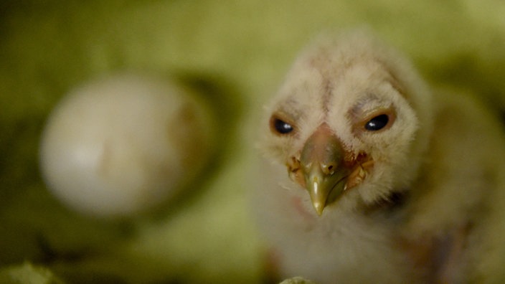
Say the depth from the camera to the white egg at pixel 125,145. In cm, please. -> 18 centimetres.
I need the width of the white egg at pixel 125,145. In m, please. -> 0.03 metres.
